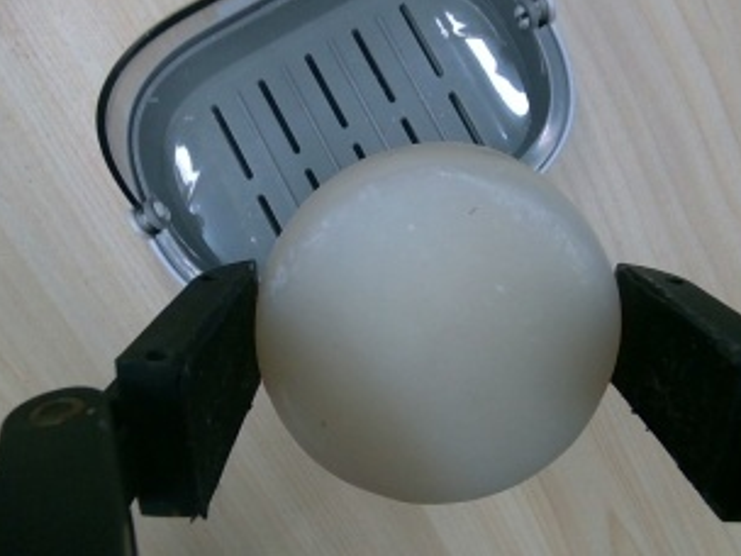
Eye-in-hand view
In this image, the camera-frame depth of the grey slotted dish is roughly 18 centimeters.
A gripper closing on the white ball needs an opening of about 6 centimeters.
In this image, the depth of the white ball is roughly 8 centimeters.
